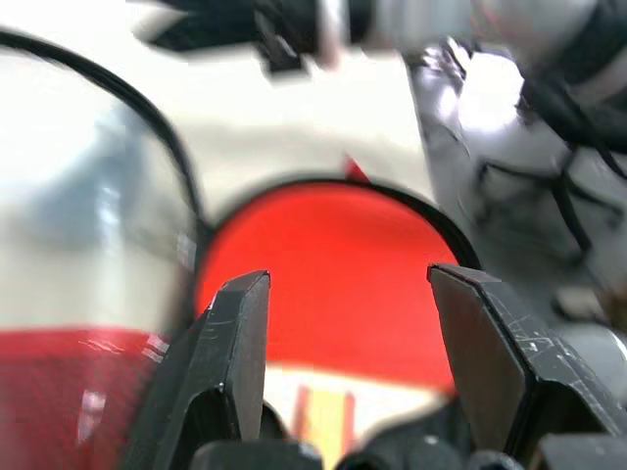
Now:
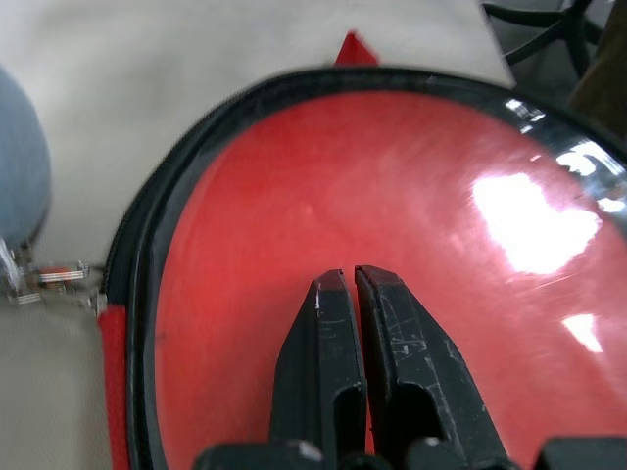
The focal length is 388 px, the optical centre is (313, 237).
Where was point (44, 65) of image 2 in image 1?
[148, 160]
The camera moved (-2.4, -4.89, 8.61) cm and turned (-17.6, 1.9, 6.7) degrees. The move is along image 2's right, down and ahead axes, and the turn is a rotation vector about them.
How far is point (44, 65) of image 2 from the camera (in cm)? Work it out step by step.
In image 1: (148, 160)
Lens distortion: small
With the camera's turn undone = (148, 160) rotated by (17.6, -1.9, -6.7) degrees = (97, 46)
Disparity in x = 97 - 44 = 53 px
Pixels from centre = 97 - 313 = -216 px
Depth = (focal length * move right - pixels from centre * move ahead) / disparity = (388 * (-2.4) - (-216) * 8.61) / 53 = (-931.2 - (-1859.76)) / 53 = 928.56 / 53 = 17.5 cm
